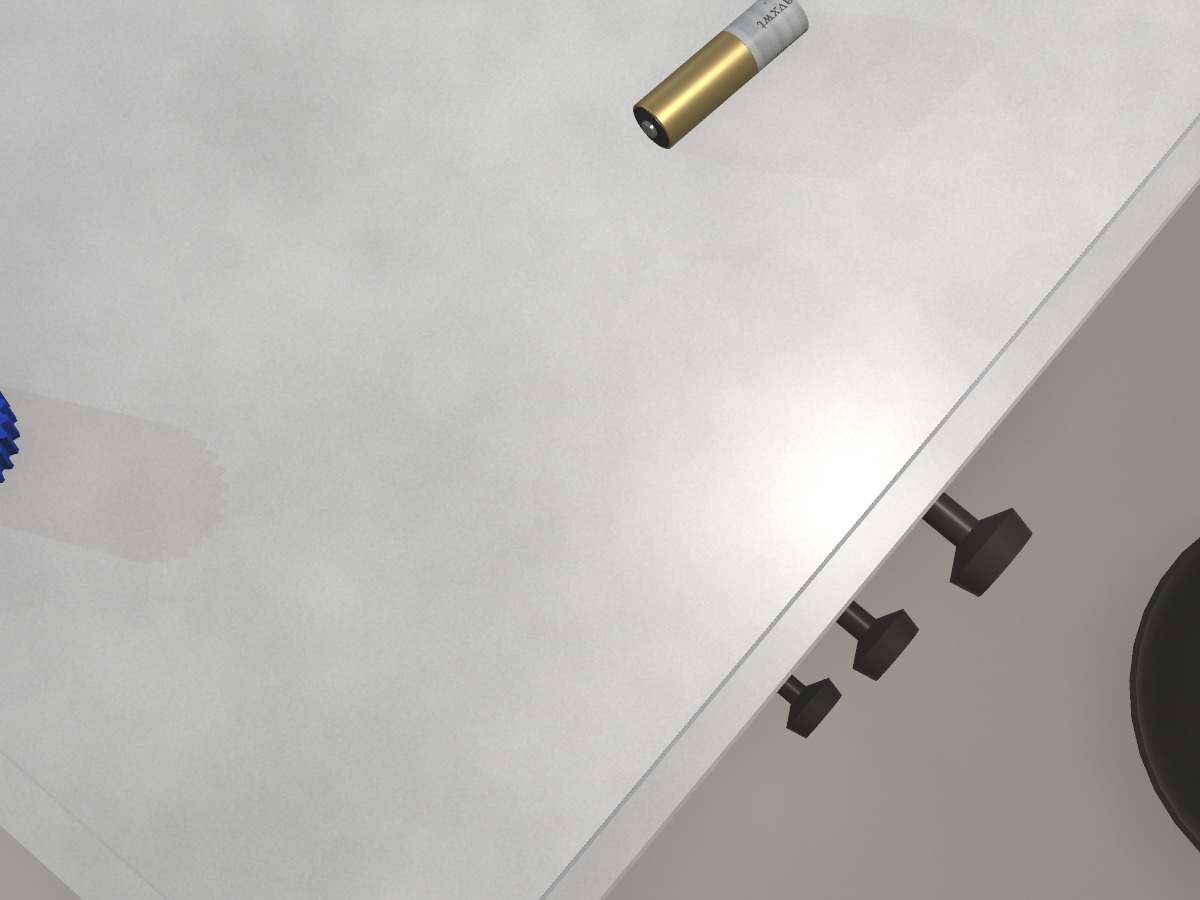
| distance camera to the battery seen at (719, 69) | 56.3 centimeters |
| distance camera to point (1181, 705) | 102.2 centimeters |
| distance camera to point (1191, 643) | 102.8 centimeters |
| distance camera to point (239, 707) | 52.7 centimeters |
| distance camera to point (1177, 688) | 102.2 centimeters |
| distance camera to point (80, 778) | 52.0 centimeters |
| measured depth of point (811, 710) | 92.1 centimeters |
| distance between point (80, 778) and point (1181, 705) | 63.6 centimeters |
